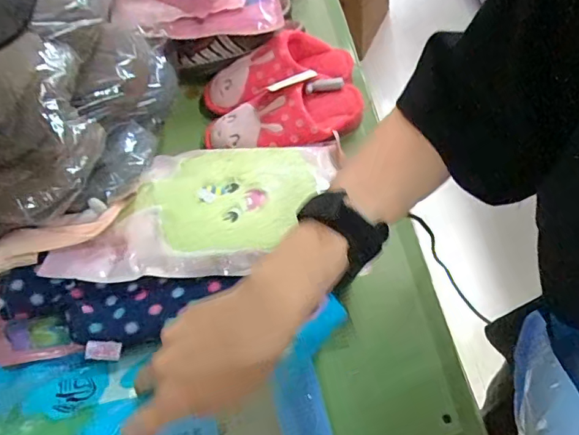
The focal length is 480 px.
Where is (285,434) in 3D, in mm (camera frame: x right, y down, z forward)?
(-2, 199, 448)

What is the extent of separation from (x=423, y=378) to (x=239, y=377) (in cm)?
22.1

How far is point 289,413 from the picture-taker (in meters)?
0.454

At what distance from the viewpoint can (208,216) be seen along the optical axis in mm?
516

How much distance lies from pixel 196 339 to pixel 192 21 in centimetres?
46.0

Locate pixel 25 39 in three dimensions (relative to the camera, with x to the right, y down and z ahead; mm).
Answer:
(-229, -156, 450)

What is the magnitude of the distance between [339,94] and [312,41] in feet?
0.332

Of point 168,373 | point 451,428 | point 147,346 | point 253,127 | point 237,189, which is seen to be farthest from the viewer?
point 253,127

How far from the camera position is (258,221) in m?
0.510

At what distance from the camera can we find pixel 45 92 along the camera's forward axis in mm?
434

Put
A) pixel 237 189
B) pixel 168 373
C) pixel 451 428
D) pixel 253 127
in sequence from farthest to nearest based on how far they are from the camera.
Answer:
1. pixel 253 127
2. pixel 237 189
3. pixel 451 428
4. pixel 168 373

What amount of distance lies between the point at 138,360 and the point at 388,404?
241 millimetres

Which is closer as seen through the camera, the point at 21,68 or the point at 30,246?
the point at 21,68

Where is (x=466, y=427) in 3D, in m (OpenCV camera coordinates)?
(0.161, 0.190, 0.423)

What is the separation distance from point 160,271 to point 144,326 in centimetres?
5.4

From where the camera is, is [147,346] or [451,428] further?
[147,346]

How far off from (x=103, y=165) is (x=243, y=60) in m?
0.250

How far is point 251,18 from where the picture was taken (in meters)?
0.639

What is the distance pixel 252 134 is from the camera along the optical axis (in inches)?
23.77

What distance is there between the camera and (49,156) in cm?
46.2

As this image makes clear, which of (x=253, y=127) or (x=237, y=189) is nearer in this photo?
(x=237, y=189)

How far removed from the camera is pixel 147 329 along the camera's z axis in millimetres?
479

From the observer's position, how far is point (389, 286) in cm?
47.3
